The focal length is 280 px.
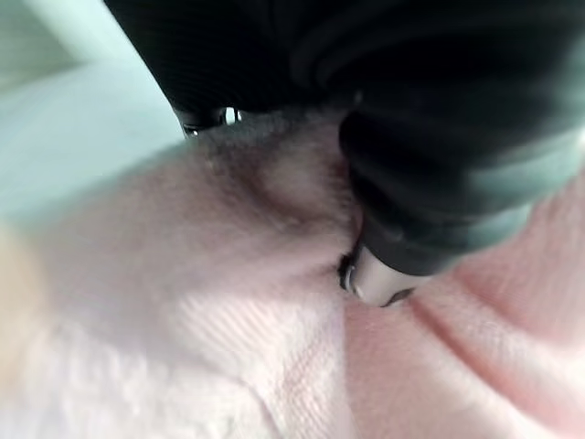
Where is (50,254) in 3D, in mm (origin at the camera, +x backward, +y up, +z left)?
(-157, -10, 136)

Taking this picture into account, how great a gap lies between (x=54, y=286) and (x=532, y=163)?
20.5cm

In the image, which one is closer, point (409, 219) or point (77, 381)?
point (409, 219)

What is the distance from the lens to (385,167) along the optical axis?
0.067 m

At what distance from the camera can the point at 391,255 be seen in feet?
0.288

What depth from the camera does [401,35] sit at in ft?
0.154

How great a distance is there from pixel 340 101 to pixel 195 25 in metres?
0.039

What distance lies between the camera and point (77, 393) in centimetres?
13.5

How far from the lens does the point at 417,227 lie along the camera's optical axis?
0.074m

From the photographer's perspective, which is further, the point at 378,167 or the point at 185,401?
the point at 185,401

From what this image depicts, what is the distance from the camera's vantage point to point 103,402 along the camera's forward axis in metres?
0.134

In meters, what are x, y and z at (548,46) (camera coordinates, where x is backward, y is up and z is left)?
(-0.040, 0.027, -0.036)

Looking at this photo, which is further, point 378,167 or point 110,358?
point 110,358

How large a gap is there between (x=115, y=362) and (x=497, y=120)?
17.2 centimetres

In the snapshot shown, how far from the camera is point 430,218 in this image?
0.228ft

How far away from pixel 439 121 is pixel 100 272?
16.8 cm

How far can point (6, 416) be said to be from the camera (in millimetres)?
124

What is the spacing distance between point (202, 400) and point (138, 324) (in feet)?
0.157

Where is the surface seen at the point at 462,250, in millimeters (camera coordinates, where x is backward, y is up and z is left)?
(-74, -4, -42)

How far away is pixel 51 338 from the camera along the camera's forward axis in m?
0.145

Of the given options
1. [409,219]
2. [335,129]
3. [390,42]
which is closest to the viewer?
[390,42]

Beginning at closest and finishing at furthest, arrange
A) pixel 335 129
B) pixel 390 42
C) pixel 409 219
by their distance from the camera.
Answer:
pixel 390 42 < pixel 409 219 < pixel 335 129
